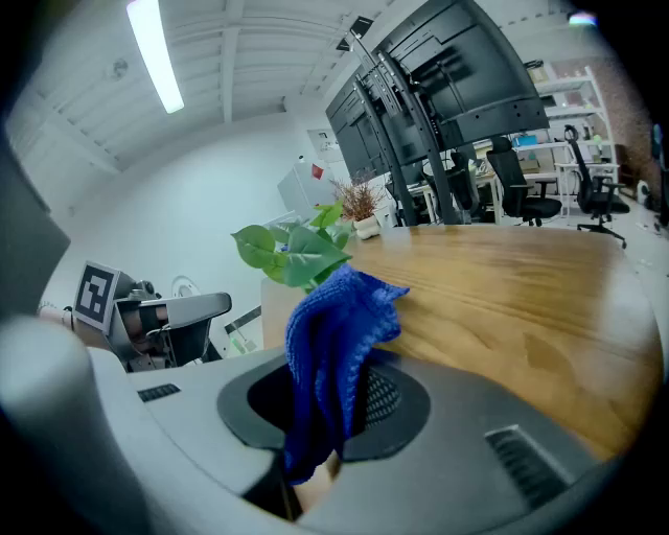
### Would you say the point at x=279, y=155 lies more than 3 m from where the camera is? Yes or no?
No

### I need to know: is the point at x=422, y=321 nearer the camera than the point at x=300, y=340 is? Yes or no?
No

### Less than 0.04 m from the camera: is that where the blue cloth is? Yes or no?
No

